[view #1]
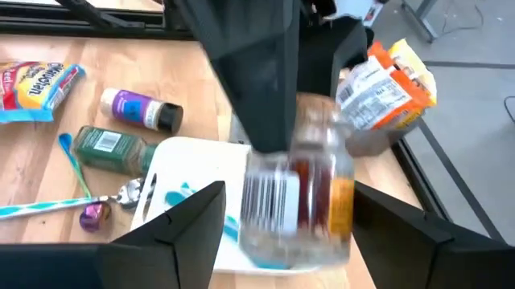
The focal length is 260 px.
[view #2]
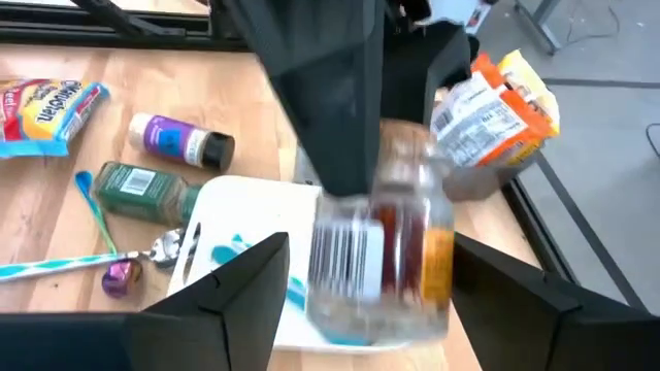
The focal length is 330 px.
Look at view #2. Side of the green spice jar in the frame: left.
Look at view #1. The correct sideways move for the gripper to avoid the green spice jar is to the right.
